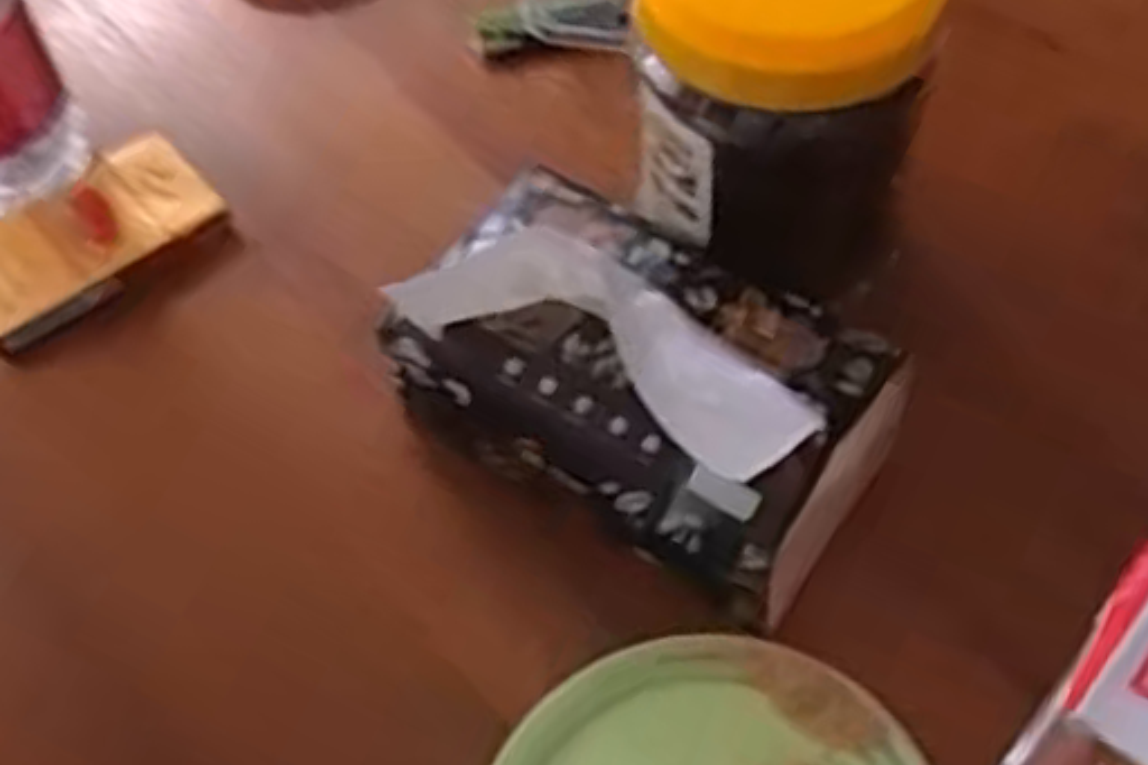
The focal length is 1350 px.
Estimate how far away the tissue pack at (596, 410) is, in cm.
44.1
